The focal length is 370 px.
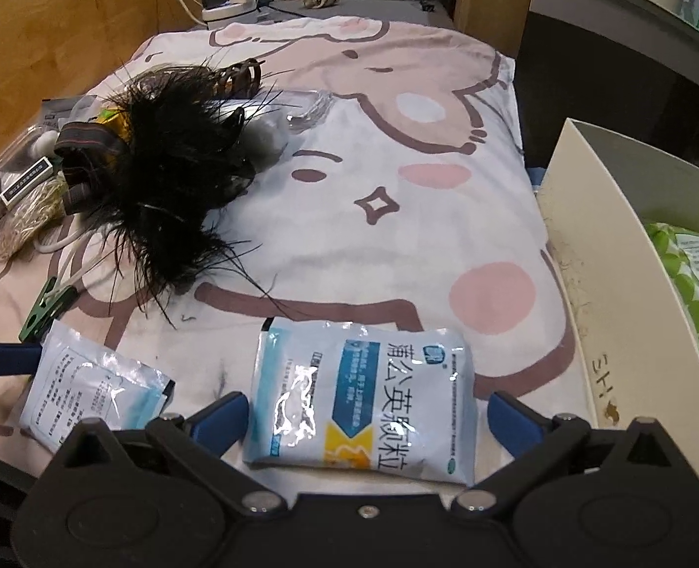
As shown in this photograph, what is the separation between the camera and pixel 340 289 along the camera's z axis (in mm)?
185

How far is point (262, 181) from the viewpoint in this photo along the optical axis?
243 mm

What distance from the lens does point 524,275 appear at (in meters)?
0.181

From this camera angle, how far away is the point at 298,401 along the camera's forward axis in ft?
0.455

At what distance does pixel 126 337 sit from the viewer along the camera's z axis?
171 millimetres

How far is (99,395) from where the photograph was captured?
0.144 metres

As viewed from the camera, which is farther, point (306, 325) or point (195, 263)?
point (195, 263)

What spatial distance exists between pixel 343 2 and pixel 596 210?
887mm

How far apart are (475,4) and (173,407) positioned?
74.5cm

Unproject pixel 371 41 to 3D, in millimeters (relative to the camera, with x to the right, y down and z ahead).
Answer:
(25, -340, 426)

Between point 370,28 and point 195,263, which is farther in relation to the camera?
point 370,28

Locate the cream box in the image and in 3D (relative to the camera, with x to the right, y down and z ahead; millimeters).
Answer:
[625,357], at (133, 34, 136)

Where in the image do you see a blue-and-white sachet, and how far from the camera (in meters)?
[364, 395], 0.141 meters

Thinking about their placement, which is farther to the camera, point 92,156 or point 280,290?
point 92,156

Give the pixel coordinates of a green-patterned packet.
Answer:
(694, 278)

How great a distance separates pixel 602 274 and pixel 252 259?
195 millimetres

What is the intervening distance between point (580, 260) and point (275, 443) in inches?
7.73

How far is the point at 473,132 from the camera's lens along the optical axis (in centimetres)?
27.9

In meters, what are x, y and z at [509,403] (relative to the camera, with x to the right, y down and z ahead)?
(0.054, 0.040, 0.110)

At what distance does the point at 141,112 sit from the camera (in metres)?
0.206
